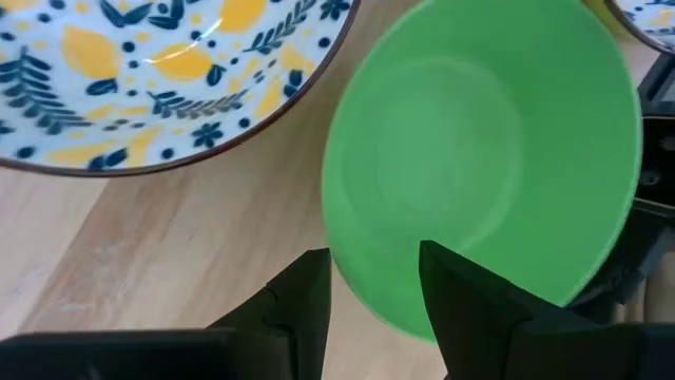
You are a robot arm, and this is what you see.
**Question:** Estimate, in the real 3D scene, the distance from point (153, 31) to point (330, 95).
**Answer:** 6.5 centimetres.

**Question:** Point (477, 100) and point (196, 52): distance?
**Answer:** 11.0 centimetres.

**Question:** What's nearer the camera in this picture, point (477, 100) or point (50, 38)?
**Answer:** Point (50, 38).

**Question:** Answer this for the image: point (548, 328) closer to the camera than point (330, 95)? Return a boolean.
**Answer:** True

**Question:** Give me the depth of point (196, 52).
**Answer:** 10.9 centimetres.

